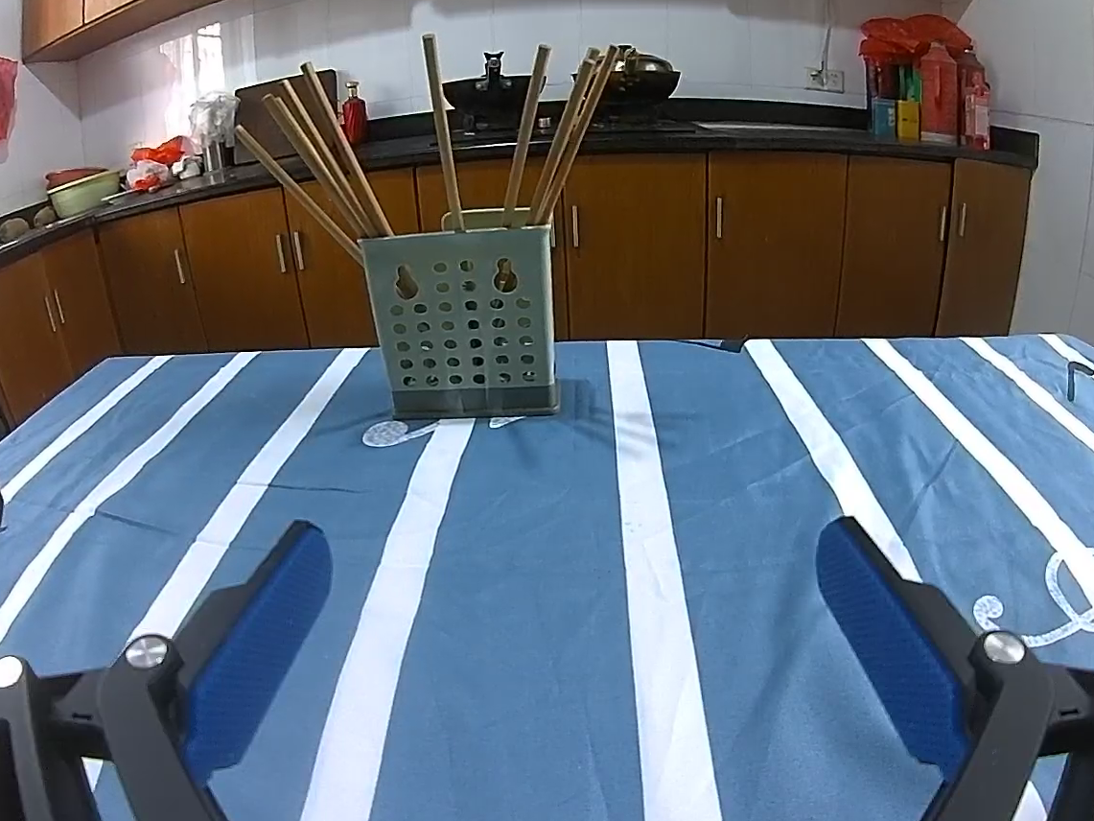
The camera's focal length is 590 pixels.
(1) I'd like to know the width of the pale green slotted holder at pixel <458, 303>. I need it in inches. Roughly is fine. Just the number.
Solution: 5
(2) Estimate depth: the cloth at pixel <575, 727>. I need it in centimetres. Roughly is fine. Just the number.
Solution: 20
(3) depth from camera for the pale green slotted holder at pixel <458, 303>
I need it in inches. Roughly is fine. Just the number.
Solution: 16
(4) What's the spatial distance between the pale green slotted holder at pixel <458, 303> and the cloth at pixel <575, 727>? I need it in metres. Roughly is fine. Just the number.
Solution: 0.28
